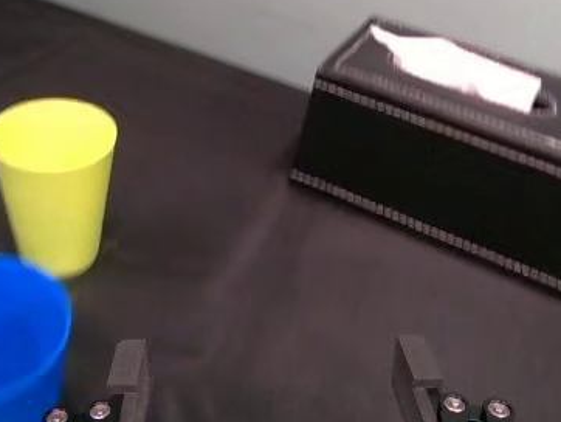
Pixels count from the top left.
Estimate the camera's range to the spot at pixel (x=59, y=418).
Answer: Approximately 152 mm.
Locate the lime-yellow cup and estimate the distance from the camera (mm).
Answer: (x=53, y=180), 282 mm
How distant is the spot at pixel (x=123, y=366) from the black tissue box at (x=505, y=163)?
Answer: 278 mm
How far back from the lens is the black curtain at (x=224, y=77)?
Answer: I don't see a black curtain.
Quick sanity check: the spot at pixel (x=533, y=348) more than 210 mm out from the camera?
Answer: yep
